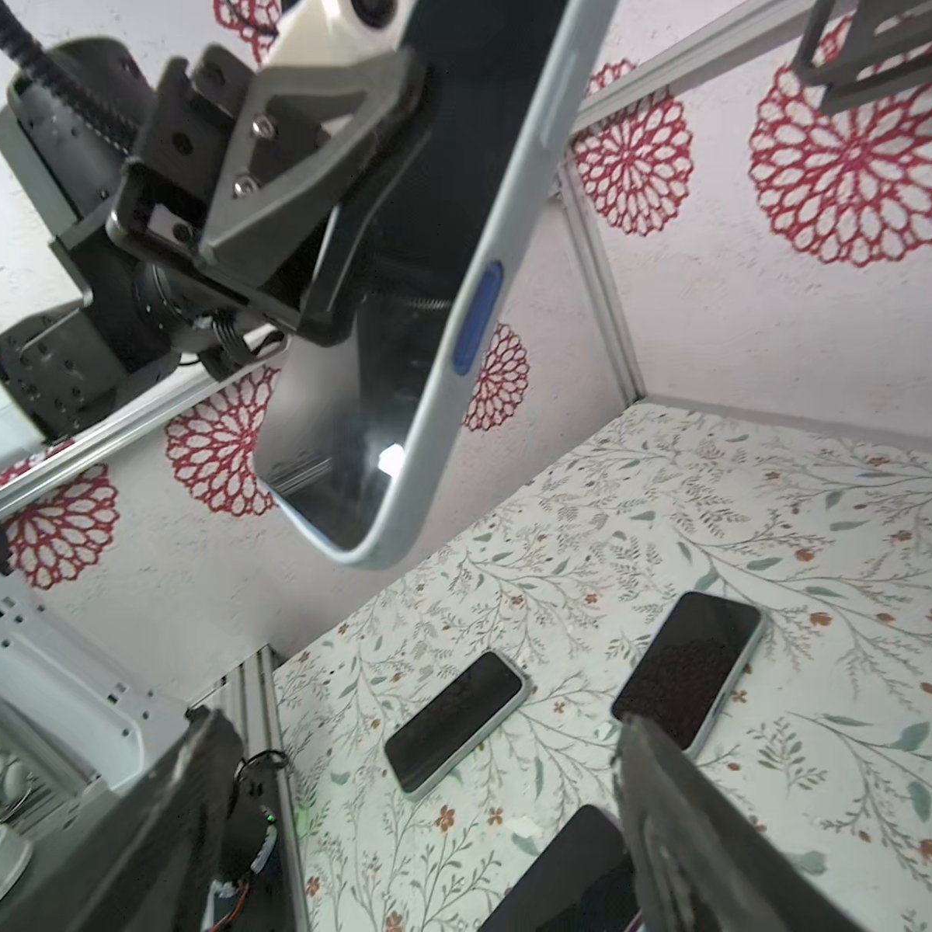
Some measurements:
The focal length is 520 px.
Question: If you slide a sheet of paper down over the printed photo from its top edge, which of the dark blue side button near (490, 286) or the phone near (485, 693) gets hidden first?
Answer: the dark blue side button

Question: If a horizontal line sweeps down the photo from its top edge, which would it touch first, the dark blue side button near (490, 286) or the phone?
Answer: the dark blue side button

